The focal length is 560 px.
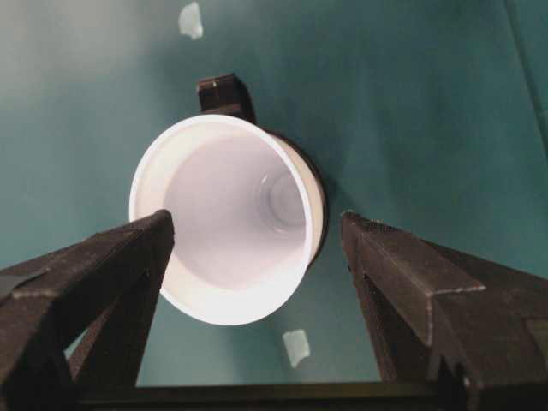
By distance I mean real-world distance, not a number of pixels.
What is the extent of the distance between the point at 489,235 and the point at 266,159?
0.124 meters

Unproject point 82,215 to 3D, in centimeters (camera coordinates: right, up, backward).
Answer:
(-10.8, -0.1, -32.0)

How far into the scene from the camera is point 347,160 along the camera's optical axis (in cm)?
29.9

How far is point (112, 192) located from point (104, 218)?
0.052 feet

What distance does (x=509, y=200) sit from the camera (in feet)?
0.953

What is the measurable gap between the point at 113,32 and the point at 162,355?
7.29 inches

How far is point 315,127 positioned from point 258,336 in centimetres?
12.1

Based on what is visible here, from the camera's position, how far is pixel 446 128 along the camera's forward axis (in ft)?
0.957

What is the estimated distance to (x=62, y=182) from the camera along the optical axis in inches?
12.60

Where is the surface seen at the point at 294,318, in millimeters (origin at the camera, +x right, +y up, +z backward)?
(14, -58, -309)

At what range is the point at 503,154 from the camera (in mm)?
289

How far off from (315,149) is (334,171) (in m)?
0.016

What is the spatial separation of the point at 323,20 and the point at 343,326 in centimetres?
16.5

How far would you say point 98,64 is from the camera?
31.3cm

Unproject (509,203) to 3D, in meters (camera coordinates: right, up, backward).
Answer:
(0.125, 0.005, -0.291)

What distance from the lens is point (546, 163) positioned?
0.287 meters

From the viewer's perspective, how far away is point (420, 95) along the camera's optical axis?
292 millimetres

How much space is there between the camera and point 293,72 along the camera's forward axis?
11.79 inches
